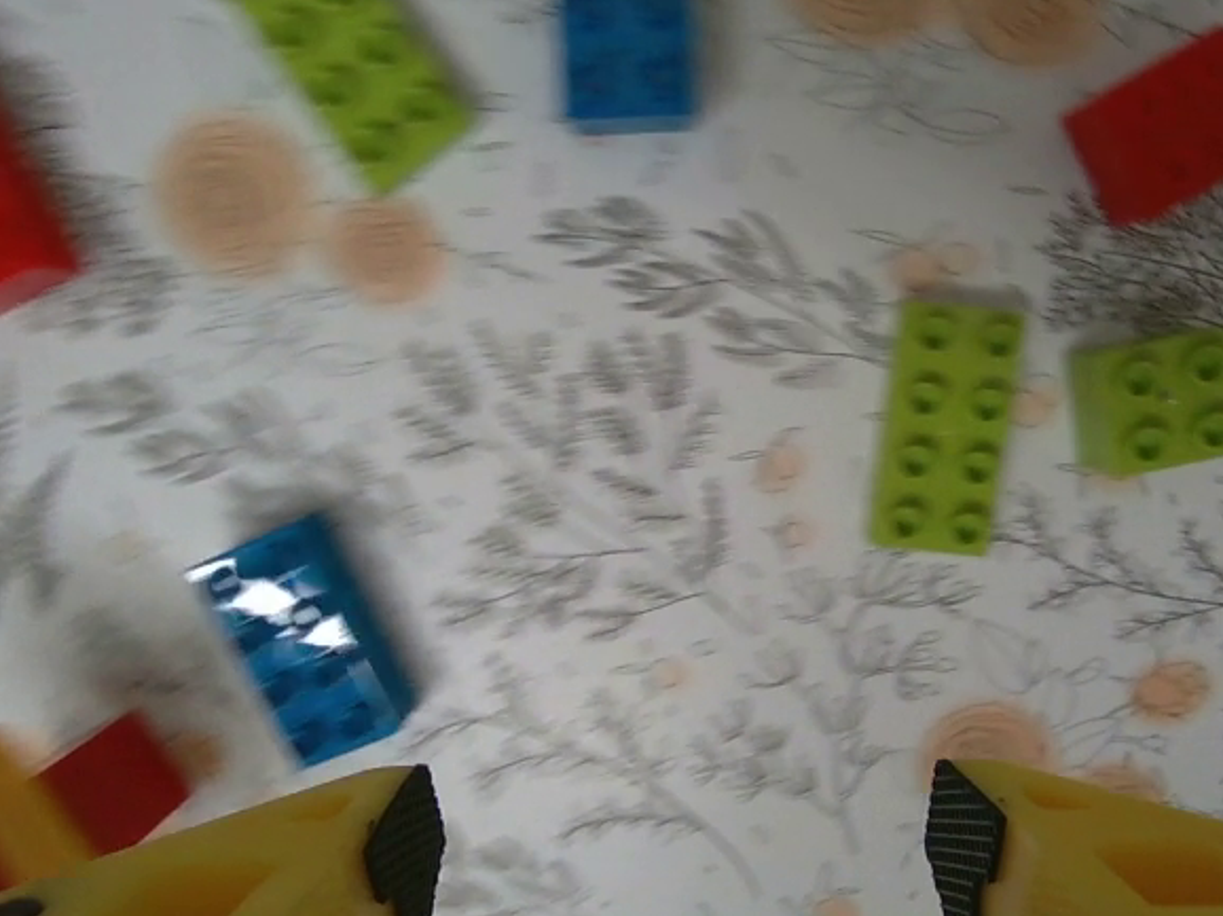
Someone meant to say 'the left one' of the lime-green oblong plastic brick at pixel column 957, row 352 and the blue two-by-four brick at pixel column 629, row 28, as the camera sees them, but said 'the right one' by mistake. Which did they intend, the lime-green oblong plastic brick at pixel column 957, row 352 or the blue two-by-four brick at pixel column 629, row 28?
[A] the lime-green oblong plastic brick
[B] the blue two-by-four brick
B
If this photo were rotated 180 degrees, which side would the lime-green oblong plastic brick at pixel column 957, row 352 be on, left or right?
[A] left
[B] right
A
